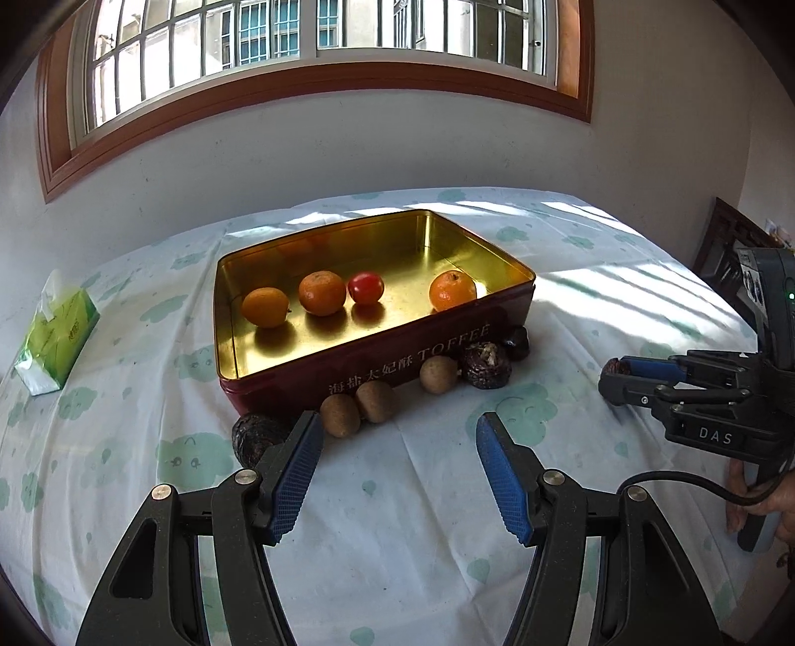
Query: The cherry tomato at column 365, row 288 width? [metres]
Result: Roughly 0.031 m
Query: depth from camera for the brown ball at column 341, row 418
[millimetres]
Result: Roughly 165 mm
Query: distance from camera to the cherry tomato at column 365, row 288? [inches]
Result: Roughly 10.1 in
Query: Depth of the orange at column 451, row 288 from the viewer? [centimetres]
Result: Roughly 24.1 cm
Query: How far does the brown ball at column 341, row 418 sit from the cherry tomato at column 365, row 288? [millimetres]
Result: Roughly 125 mm
